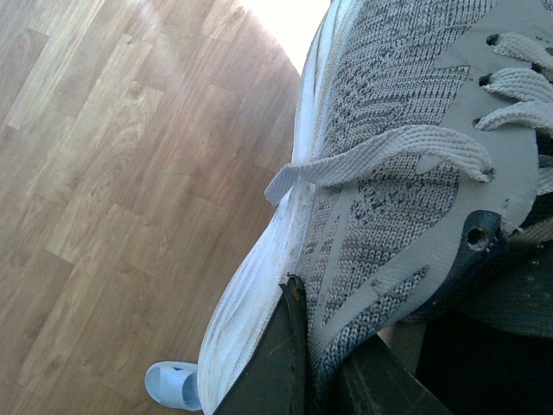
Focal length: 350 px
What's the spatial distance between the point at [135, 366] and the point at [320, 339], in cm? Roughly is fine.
73 centimetres.
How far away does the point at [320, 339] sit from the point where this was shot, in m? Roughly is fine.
0.07 metres.
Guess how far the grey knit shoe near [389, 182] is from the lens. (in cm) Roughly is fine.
8 centimetres.
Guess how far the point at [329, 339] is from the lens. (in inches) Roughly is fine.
3 inches.
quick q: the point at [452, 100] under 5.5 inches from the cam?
Yes.
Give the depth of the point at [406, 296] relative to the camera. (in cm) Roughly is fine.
7 centimetres.
